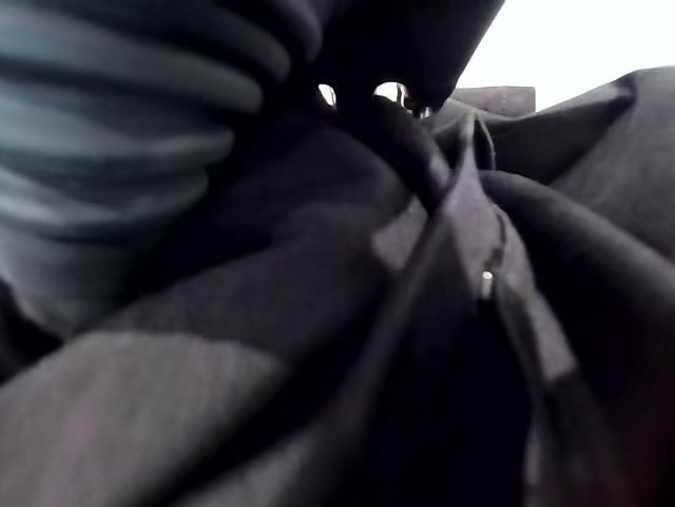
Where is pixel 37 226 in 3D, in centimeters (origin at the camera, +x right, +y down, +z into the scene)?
(-6.1, -0.9, 7.2)

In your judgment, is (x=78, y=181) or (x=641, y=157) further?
(x=641, y=157)

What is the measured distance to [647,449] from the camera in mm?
47

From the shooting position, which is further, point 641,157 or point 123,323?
point 641,157

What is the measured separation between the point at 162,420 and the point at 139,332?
26mm

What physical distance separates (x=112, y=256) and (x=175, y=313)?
0.077 ft

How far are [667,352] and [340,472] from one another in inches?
2.20

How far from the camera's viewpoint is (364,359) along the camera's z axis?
0.05 meters

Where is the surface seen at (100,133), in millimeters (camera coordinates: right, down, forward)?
(-42, -26, 64)

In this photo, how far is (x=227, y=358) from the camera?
0.05m

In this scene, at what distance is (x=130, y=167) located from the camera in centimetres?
6.7

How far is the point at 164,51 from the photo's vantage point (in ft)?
0.20

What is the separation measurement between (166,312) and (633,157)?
0.13 metres

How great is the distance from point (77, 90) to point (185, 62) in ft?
0.06

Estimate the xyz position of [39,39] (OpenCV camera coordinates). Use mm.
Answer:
(-46, -38, 54)

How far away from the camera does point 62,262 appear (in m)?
0.07

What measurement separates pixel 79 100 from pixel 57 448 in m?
0.06

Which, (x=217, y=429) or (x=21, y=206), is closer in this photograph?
(x=217, y=429)

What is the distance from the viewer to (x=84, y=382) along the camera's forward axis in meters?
0.06

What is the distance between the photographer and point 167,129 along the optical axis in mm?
68

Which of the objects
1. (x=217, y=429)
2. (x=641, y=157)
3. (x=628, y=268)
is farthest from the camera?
(x=641, y=157)

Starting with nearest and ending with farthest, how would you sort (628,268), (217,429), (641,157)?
(217,429)
(628,268)
(641,157)

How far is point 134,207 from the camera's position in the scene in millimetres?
71
